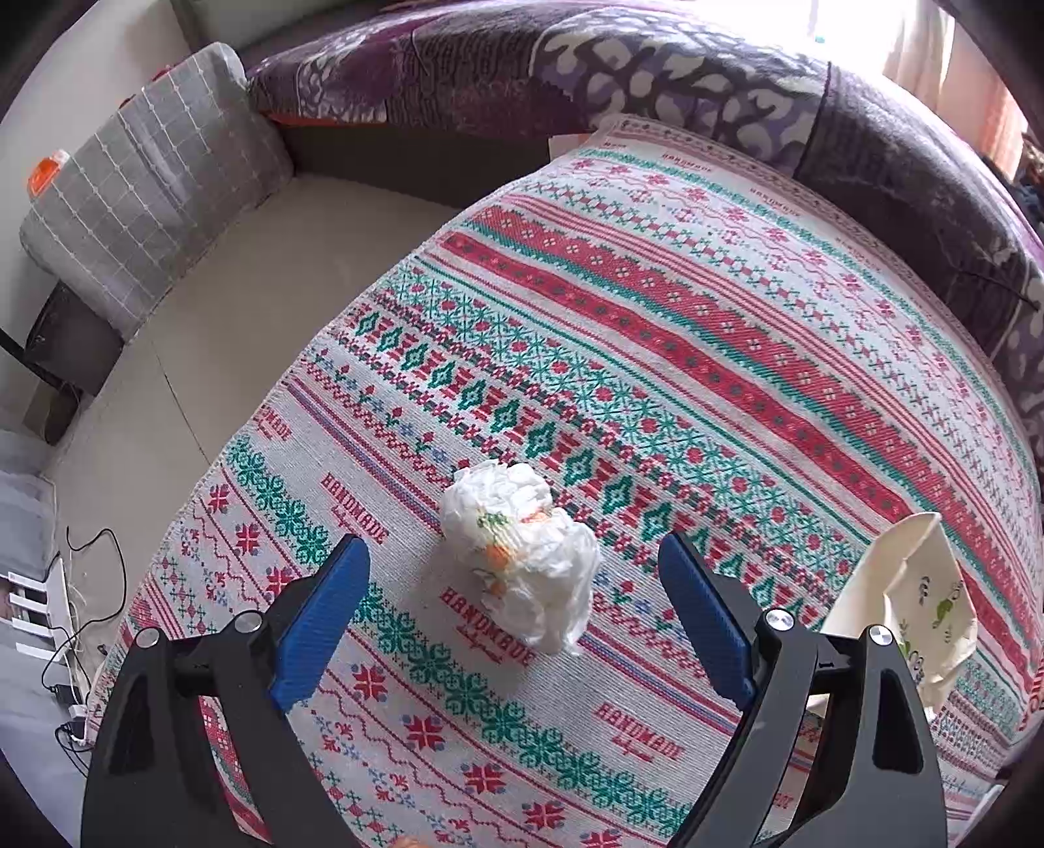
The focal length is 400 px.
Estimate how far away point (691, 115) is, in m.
0.245
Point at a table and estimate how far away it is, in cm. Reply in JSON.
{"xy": [652, 340], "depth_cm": 16.4}
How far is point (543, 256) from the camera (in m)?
0.193
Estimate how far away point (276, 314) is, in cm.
57.2
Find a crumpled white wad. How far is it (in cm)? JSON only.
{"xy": [519, 554], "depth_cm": 10.2}
